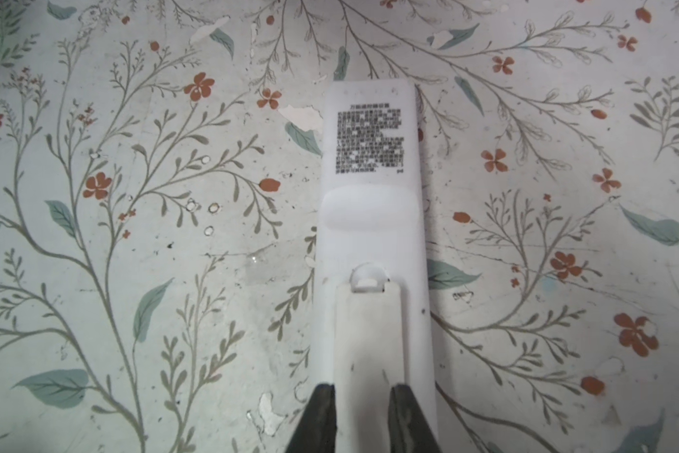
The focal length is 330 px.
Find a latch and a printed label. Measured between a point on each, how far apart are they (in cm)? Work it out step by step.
Latch: at (369, 281), depth ≈ 13.3 cm
Printed label: at (369, 141), depth ≈ 15.9 cm
Difference across the image ≈ 5.8 cm
Depth difference = 15.9 - 13.3 = 2.6 cm
Total distance = √(difference across the image² + depth difference²) = √(5.8² + 2.6²) = 6.4 cm
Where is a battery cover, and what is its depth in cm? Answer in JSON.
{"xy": [369, 337], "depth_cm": 12.0}
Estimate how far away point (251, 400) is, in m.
0.138
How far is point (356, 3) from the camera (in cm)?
22.1
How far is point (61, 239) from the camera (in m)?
0.170
